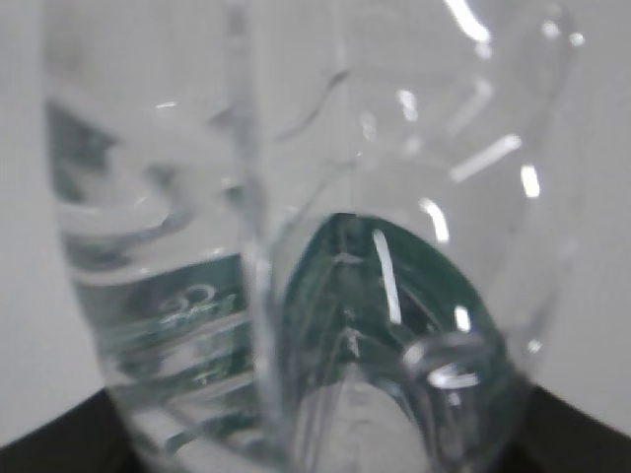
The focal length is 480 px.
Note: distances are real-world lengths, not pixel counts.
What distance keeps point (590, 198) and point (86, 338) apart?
1.130ft

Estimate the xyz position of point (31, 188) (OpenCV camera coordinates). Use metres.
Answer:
(-0.174, -0.018, 0.296)

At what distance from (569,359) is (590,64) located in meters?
0.17

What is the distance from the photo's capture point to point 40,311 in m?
0.31

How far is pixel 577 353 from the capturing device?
0.26m

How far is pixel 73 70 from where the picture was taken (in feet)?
1.02

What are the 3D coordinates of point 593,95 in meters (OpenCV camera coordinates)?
(0.159, -0.072, 0.282)

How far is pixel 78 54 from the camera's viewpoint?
0.31m

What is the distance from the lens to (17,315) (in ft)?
0.94

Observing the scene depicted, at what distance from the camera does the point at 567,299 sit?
0.880 ft

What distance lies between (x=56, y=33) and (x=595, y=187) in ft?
1.11

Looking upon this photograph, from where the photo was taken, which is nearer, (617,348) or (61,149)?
(617,348)

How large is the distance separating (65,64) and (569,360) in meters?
0.35

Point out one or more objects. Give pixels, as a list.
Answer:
- clear bottle (297,197)

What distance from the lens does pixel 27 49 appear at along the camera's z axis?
0.957 feet

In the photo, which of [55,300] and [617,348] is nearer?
[617,348]

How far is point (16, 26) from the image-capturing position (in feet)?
0.93
